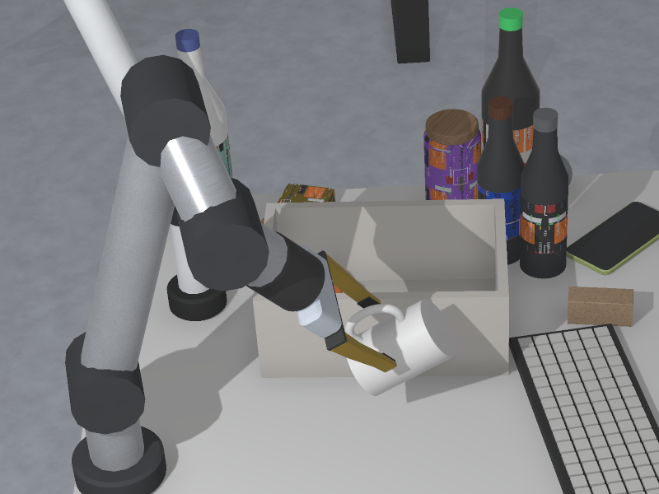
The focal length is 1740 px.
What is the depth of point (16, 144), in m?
4.35
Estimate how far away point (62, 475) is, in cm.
337.4
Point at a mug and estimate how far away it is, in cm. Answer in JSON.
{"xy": [403, 342], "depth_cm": 194.5}
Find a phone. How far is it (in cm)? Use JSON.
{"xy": [617, 239], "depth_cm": 229.3}
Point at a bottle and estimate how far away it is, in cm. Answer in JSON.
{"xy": [502, 170], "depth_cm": 219.1}
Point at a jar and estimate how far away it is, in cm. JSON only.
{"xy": [451, 155], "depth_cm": 229.1}
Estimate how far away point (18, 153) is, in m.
4.32
